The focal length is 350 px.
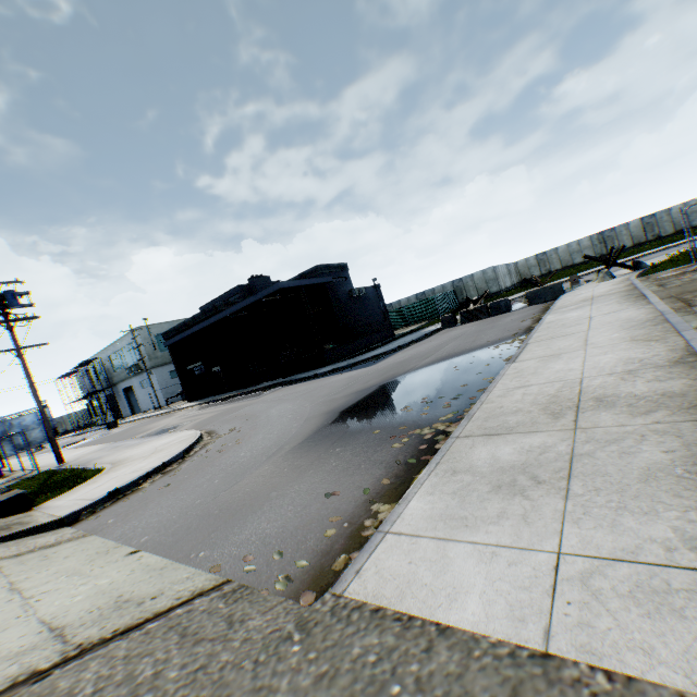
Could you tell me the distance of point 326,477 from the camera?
5.25 meters

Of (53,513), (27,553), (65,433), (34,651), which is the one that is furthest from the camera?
(65,433)

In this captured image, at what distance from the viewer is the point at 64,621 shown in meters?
3.09

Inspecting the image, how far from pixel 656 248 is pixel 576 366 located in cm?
3445

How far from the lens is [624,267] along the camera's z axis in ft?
60.2

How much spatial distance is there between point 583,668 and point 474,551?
944 mm

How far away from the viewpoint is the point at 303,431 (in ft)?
27.8

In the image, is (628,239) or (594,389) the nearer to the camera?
(594,389)

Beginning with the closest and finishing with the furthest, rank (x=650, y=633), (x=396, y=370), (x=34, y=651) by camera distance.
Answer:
1. (x=650, y=633)
2. (x=34, y=651)
3. (x=396, y=370)

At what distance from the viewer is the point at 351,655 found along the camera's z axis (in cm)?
192

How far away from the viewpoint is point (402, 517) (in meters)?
3.22

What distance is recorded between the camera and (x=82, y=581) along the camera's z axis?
4.00m

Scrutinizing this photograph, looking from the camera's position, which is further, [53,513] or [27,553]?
[53,513]

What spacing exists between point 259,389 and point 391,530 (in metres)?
21.1

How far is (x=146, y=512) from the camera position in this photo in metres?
6.41

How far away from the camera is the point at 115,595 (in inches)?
138

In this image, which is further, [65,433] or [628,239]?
[65,433]

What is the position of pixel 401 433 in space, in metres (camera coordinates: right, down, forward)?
(0.92, 1.48, 6.05)

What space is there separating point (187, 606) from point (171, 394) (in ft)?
146

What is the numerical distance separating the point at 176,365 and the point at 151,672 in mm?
34741

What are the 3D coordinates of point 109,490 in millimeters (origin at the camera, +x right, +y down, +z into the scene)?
(-5627, 3345, 8203)

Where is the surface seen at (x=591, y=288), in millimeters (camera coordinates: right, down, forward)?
(11666, -2897, 16703)

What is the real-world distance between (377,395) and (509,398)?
4650 millimetres
